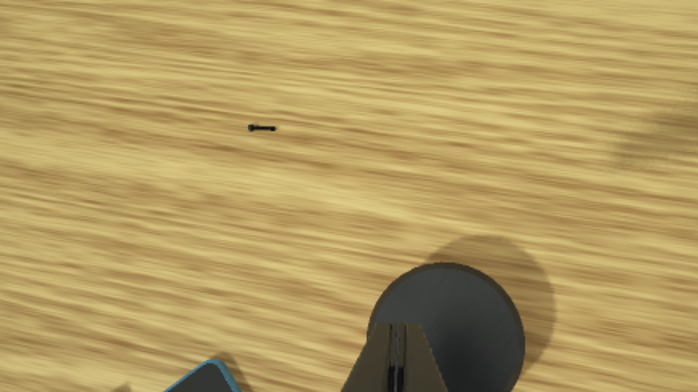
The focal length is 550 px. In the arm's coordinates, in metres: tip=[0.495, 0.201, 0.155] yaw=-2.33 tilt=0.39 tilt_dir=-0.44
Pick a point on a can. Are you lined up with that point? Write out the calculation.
Can: at (460, 332)
Going straight down, the gripper lands at: (428, 338)
Gap right in the picture: about 0.016 m
Gap up in the picture: about 0.005 m
Picture right, in the arm's axes = (cos(yaw), sin(yaw)) = (cos(-2.33), sin(-2.33)) = (-0.688, -0.725)
Picture up, in the arm's axes = (-sin(yaw), cos(yaw)) = (0.725, -0.688)
Move = gap right * picture right + gap up * picture up = 0.016 * (-0.688, -0.725) + 0.005 * (0.725, -0.688) = (-0.007, -0.015) m
Goal = tip + move = (0.495, 0.201) + (-0.007, -0.015) = (0.488, 0.186) m
Distance to move = sqrt((-0.007)^2 + (-0.015)^2) = 0.017 m
Lined up (within 0.02 m)? 0.017 < 0.02, so yes
